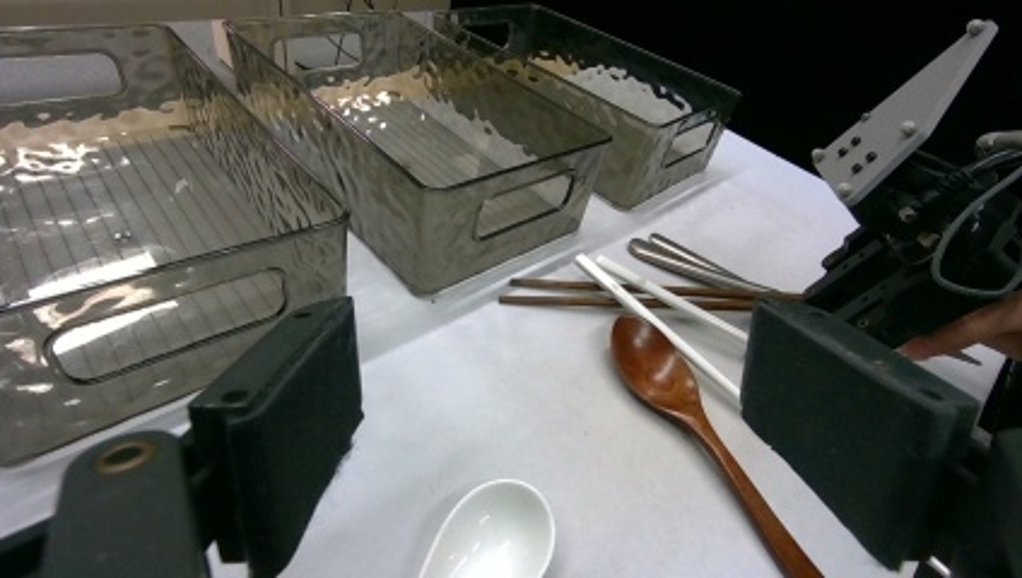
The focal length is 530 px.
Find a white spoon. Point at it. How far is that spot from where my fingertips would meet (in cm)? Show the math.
Where the fingertips would meet: at (555, 324), depth: about 11.4 cm
White spoon: at (495, 531), depth: about 20.6 cm
Ahead = object depth - fingertip depth = 20.6 - 11.4 = 9.2 cm
Right of the fingertips: about -1.6 cm
Down from the fingertips: about 8.8 cm
Total distance = sqrt(ahead^2 + right^2 + down^2) = sqrt(9.2^2 + (-1.6)^2 + 8.8^2) = 12.8 cm
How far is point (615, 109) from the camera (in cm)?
39.4
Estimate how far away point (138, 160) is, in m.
0.36
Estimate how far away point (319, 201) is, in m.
0.26
